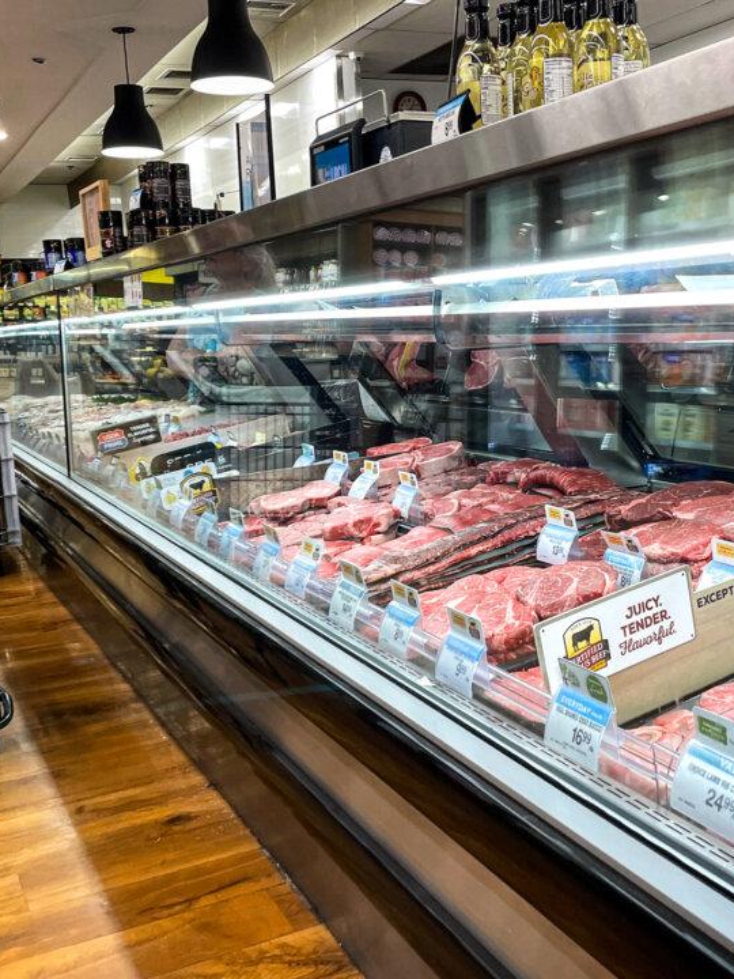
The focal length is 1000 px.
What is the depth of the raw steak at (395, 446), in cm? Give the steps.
Edges: (365, 455), (432, 440)
Real size ≈ 21.9 cm
Apparent size = √((432 - 365)² + (455 - 440)²) = 69 px
Distance = focal length · real size / apparent size = 1000 · 21.9 / 69 = 317.4 cm
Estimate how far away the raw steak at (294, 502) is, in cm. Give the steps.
Edges: (248, 513), (341, 487)
Real size ≈ 27.6 cm
Apparent size = √((341 - 248)² + (513 - 487)²) = 97 px
Distance = focal length · real size / apparent size = 1000 · 27.6 / 97 = 284.5 cm
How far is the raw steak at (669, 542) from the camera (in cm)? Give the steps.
Edges: (630, 532), (719, 530)
Real size ≈ 17.6 cm
Apparent size = √((719 - 630)² + (532 - 530)²) = 89 px
Distance = focal length · real size / apparent size = 1000 · 17.6 / 89 = 197.8 cm
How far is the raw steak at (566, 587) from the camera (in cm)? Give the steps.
Edges: (521, 603), (610, 567)
Real size ≈ 18.4 cm
Apparent size = √((610 - 521)² + (603 - 567)²) = 96 px
Distance = focal length · real size / apparent size = 1000 · 18.4 / 96 = 191.7 cm
